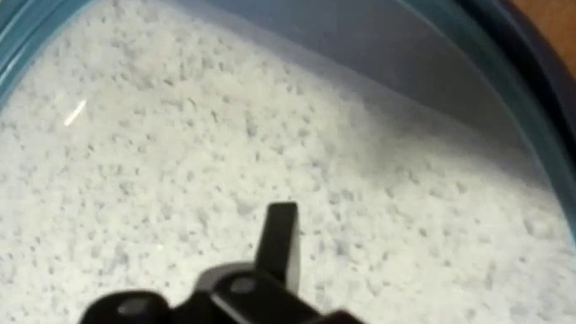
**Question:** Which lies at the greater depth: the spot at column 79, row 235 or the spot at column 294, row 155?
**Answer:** Looks like the spot at column 79, row 235.

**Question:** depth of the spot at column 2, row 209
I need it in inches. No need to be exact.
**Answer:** 11 in from the camera.

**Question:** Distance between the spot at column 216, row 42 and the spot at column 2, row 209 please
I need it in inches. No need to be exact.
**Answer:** Around 5 in, point to point.

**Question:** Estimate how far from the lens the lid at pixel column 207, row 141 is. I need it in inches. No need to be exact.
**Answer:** About 9 in.

